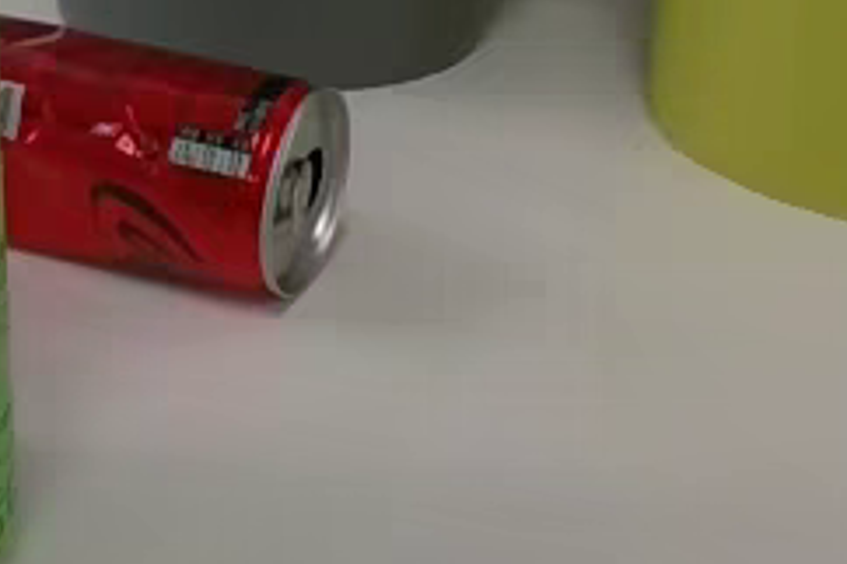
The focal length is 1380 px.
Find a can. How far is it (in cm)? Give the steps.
Position in the image: (89, 148)
Endpoints: (140, 272), (184, 56)
Apparent size = √((184 − 140)² + (272 − 56)²) = 220 px
True size ≈ 5.3 cm
Distance from the camera = focal length × true size ÷ apparent size = 1380 × 5.3 ÷ 220 = 33.2 cm
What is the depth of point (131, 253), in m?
0.329
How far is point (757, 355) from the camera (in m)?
0.348
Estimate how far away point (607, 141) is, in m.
0.460
